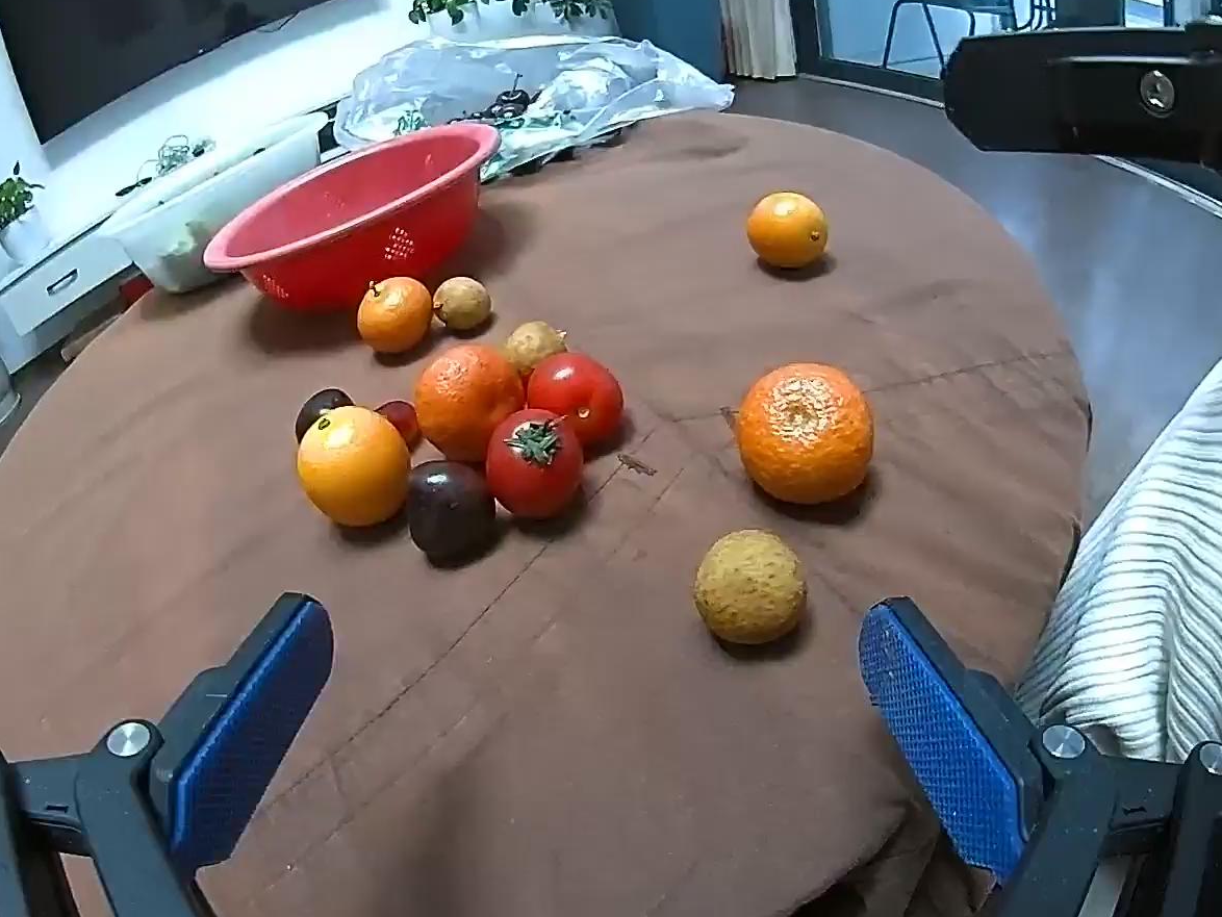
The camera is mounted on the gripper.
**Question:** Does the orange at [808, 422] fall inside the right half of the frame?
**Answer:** yes

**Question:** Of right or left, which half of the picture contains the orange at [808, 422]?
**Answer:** right

